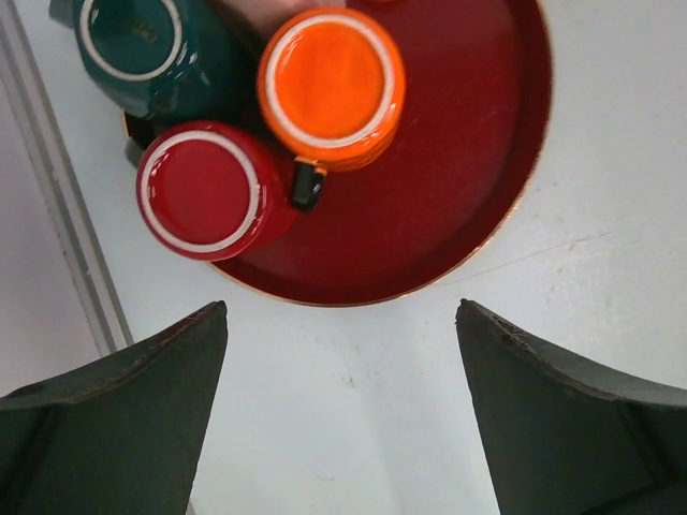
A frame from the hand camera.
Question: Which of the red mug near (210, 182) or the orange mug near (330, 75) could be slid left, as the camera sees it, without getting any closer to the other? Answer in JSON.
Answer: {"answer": "the red mug"}

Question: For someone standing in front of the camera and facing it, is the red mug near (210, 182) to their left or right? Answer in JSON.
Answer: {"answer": "right"}

